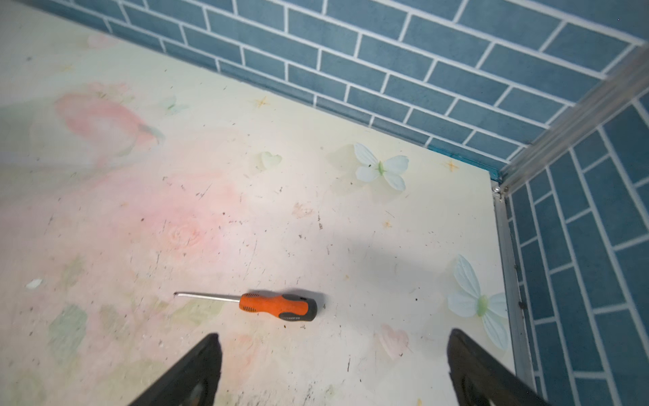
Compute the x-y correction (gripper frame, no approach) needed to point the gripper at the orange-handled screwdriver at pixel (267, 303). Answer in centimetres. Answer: 6.4 left, 10.8 down
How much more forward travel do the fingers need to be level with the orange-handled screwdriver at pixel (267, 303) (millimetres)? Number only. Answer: 117
